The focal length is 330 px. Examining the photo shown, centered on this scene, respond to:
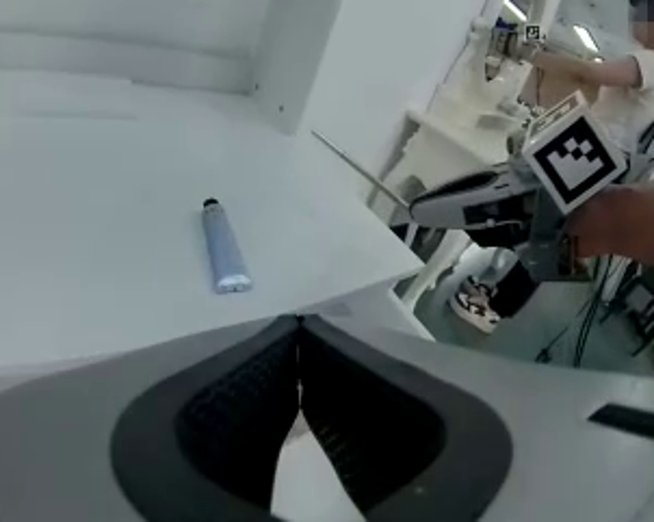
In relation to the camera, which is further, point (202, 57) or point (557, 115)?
point (202, 57)

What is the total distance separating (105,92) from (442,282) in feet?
5.658

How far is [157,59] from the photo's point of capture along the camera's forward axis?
0.532m

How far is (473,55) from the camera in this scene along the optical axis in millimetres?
1092

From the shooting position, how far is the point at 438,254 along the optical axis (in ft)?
4.062

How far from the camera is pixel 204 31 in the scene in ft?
1.803

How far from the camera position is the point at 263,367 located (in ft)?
0.311

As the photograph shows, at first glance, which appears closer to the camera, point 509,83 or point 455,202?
point 455,202

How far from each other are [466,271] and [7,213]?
2.049 meters

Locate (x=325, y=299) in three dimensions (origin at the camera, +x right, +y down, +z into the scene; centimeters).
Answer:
(-0.1, 4.0, 34.6)

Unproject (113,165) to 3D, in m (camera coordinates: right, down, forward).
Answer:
(-0.270, -0.107, 0.352)

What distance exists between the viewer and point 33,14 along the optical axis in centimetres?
33.9

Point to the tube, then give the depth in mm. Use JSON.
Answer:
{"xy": [226, 245], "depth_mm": 321}

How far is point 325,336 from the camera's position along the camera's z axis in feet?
0.344

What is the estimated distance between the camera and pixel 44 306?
21.4 centimetres

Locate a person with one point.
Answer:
(644, 68)

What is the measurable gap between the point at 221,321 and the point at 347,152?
3.182 feet

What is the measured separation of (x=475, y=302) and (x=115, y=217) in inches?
65.00

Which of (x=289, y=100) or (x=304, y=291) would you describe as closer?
(x=304, y=291)
